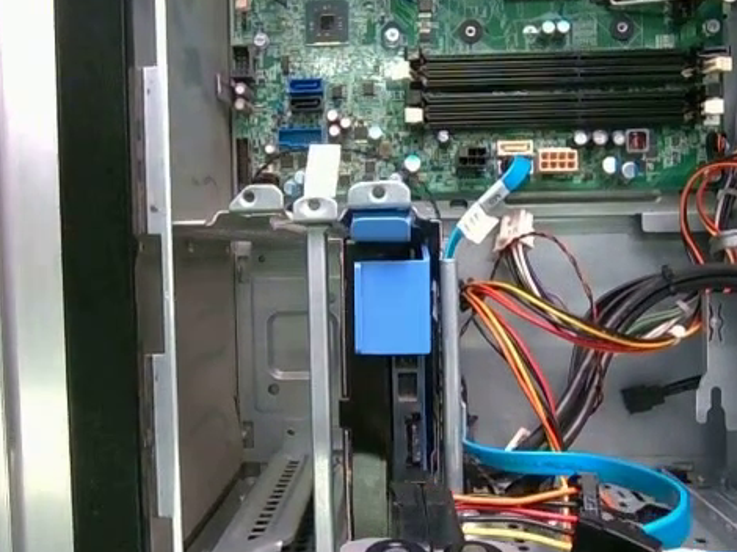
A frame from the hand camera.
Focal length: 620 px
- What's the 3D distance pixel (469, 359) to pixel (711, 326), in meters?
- Approx. 0.116 m.
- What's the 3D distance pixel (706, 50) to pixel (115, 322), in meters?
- Approx. 0.290 m.
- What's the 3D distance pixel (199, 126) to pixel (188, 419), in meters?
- Approx. 0.126 m.
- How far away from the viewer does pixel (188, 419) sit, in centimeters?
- Approx. 24.2 cm.
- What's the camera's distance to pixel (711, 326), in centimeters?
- Approx. 26.5 cm.
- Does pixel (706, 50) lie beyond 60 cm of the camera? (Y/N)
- N.
